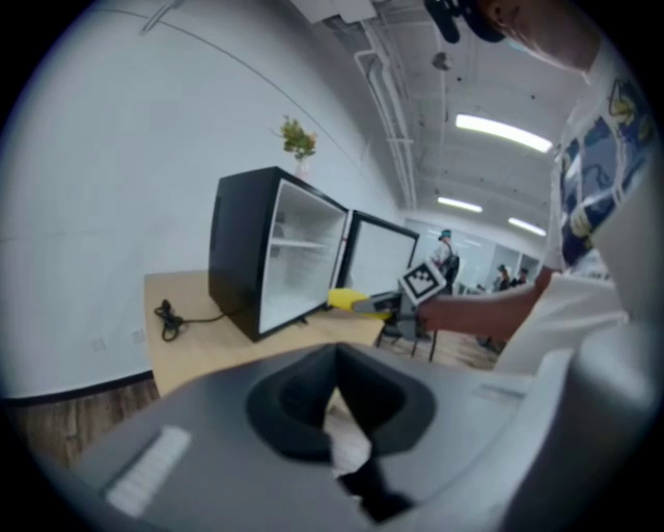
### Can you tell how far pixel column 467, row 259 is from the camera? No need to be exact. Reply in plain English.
From where the picture was taken, pixel column 467, row 259 is about 4.1 m away.

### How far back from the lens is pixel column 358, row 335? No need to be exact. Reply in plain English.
The depth of pixel column 358, row 335 is 0.6 m.

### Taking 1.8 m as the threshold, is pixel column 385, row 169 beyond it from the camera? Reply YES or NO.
YES.

